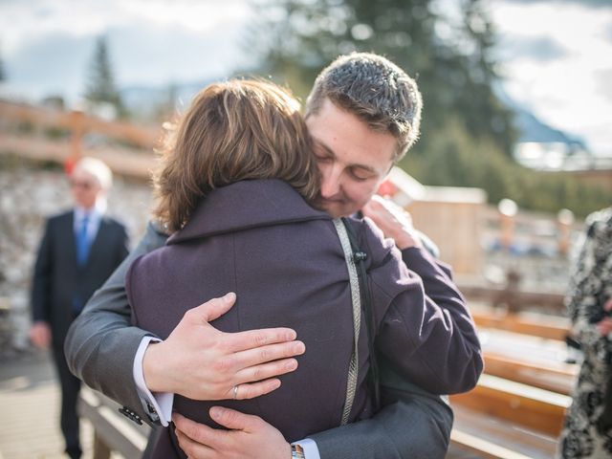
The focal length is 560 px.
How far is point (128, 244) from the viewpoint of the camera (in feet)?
17.1

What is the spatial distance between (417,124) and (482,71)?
97.8ft

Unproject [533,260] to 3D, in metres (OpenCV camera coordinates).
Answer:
(7.05, 0.96, 17.45)

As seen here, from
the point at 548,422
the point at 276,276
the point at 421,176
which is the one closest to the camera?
the point at 276,276

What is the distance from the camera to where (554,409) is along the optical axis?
9.62 feet

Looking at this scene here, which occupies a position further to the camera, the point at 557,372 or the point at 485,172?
the point at 485,172

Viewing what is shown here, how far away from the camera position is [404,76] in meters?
1.72

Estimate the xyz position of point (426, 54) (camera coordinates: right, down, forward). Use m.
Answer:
(5.36, -7.79, 25.09)

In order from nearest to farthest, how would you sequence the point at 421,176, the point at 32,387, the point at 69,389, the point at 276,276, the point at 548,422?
the point at 276,276 → the point at 548,422 → the point at 69,389 → the point at 32,387 → the point at 421,176

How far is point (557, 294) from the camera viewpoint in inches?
247

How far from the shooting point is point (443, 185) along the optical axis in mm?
23031

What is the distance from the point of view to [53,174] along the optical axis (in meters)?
11.9

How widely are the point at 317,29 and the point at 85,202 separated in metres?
21.5

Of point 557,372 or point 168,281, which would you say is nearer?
point 168,281

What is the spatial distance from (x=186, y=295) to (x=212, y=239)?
154mm

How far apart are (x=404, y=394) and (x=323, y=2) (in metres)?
25.7

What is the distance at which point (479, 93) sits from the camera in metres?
28.7

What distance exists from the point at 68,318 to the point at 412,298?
13.7 feet

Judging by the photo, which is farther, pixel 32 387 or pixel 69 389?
pixel 32 387

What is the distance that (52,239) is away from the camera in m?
5.05

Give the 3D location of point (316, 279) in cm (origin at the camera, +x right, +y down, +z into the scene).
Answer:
(3, 12, 133)

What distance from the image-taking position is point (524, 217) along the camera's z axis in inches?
728

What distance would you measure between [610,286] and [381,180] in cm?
134
